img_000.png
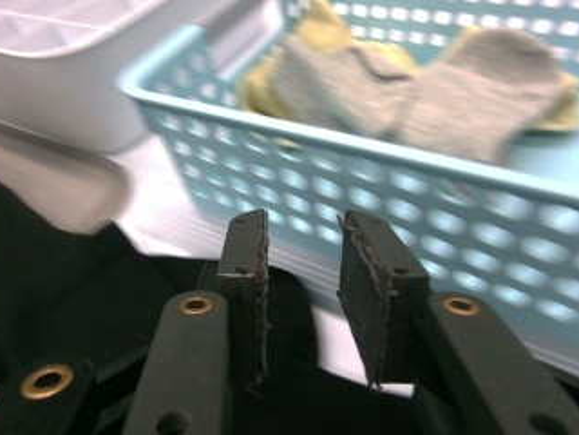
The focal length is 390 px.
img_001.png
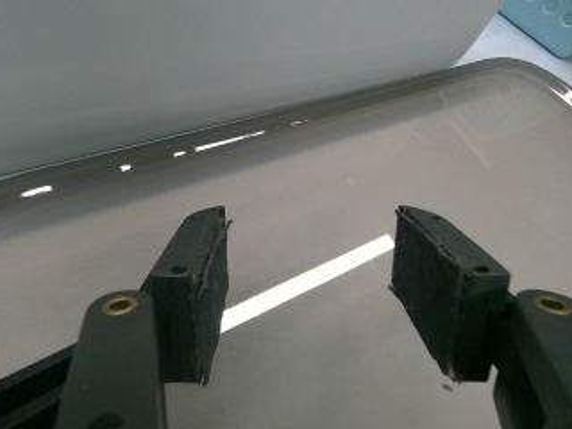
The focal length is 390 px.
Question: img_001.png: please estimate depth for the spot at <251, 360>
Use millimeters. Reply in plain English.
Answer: The spot at <251, 360> has a depth from the camera of 114 millimetres.

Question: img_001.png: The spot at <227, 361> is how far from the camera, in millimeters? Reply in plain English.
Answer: Looking through the camera, the spot at <227, 361> is about 112 millimetres away.

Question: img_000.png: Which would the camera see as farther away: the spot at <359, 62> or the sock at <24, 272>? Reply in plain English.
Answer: From the camera's viewpoint, the farther of the spot at <359, 62> and the sock at <24, 272> is the spot at <359, 62>.

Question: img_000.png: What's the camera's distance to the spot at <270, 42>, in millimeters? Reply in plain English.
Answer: From where the picture was taken, the spot at <270, 42> is about 259 millimetres away.

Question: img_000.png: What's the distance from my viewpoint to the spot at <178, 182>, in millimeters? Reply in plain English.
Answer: The picture puts the spot at <178, 182> at a depth of 246 millimetres.

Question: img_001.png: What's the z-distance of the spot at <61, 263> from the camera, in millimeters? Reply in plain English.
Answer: Along the camera's viewing axis, the spot at <61, 263> is 117 millimetres out.

